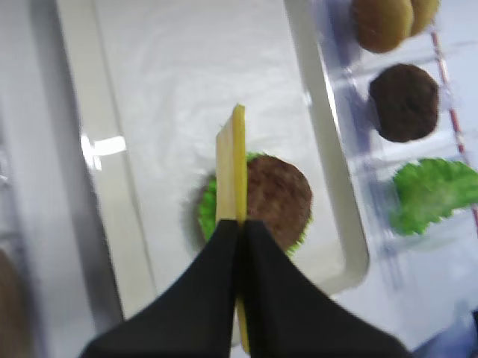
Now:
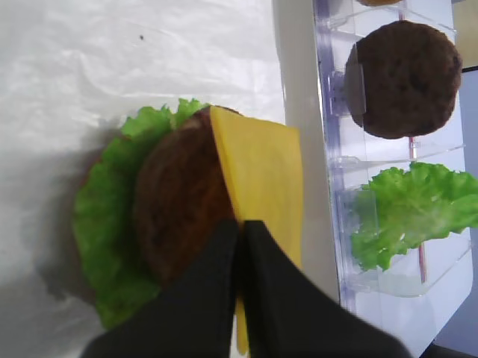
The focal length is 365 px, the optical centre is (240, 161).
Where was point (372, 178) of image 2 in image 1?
[397, 172]
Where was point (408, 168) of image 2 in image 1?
[418, 163]
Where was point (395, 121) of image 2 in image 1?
[401, 131]
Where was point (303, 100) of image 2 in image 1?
[327, 130]
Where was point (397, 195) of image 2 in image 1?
[415, 182]
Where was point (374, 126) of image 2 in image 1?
[390, 136]
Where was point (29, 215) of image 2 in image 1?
[182, 217]
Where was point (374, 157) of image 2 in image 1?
[410, 152]
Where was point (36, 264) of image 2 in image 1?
[188, 238]
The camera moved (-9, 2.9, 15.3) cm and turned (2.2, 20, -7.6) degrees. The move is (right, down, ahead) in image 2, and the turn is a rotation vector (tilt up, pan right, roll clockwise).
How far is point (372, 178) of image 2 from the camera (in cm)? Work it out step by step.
In image 1: (397, 172)
Lens distortion: small
With the camera's turn undone = (397, 172) rotated by (-2.2, -20, 7.6) degrees = (258, 196)
Disparity in x = 258 - 372 = -114 px
Pixels from centre = 258 - 240 = 18 px
Depth = (focal length * move right - pixels from centre * move ahead) / disparity = (365 * (-9) - 18 * 15.3) / (-114) = (-3285 - 275.4) / (-114) = -3560.4 / (-114) = 31.2 cm
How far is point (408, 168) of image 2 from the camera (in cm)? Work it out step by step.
In image 1: (418, 163)
Lens distortion: small
With the camera's turn undone = (418, 163) rotated by (-2.2, -20, 7.6) degrees = (276, 190)
Disparity in x = 276 - 408 = -132 px
Pixels from centre = 276 - 240 = 36 px
Depth = (focal length * move right - pixels from centre * move ahead) / disparity = (365 * (-9) - 36 * 15.3) / (-132) = (-3285 - 550.8) / (-132) = -3835.8 / (-132) = 29.1 cm
